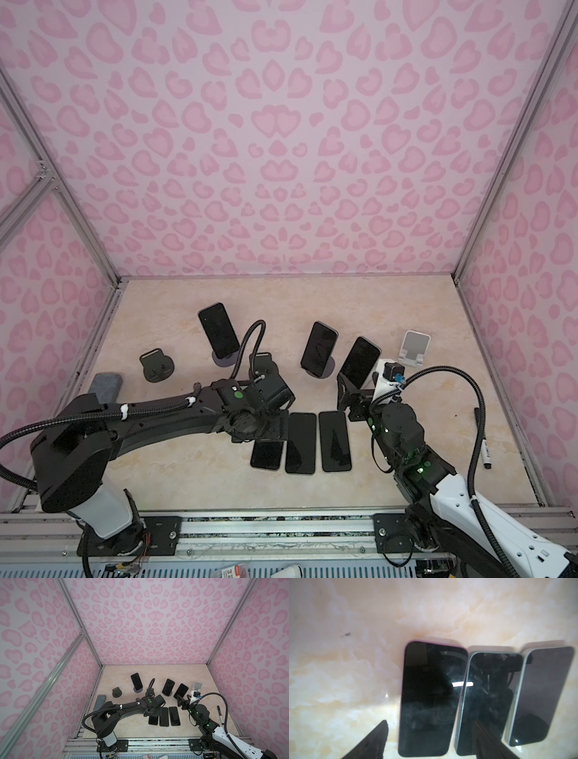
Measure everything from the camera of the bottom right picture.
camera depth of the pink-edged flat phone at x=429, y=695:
0.119 metres
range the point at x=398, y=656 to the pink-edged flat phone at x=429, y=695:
0.055 metres
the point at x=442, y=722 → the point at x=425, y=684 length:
0.055 metres
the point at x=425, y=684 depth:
0.115 metres
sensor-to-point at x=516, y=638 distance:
0.126 metres
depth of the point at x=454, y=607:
0.108 metres
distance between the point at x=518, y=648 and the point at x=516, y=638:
0.013 metres
